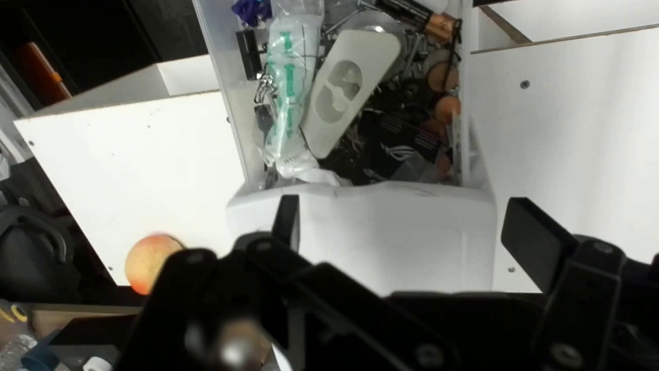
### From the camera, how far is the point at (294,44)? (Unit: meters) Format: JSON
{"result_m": 0.233}

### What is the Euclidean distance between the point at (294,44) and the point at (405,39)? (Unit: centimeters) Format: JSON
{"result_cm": 6.8}

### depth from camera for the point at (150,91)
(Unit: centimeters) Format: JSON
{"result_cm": 71.1}

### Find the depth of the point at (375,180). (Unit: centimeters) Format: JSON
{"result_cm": 27.2}

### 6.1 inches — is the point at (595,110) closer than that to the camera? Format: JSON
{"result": false}

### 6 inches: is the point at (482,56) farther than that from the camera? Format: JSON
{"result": true}

